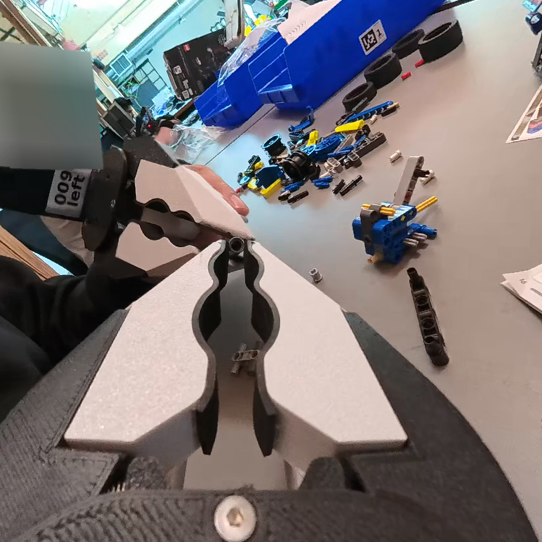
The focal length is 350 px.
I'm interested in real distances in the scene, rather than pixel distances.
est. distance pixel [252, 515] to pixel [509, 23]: 52 cm.
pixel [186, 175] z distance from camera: 18 cm.
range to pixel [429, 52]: 44 cm.
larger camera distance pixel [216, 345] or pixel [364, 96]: Pixel [364, 96].
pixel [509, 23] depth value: 40 cm.
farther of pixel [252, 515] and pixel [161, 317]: Pixel [161, 317].
